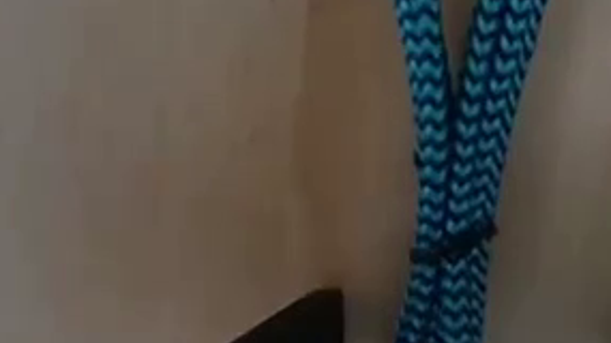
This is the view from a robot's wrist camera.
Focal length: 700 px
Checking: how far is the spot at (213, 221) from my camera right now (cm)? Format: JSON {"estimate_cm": 10.8}
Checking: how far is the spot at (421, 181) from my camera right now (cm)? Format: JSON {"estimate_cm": 9.6}
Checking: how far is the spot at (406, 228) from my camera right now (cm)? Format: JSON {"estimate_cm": 10.4}
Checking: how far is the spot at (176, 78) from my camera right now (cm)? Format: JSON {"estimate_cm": 10.5}
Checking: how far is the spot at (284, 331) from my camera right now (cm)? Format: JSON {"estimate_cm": 8.8}
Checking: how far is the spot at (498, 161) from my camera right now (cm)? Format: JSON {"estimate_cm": 9.4}
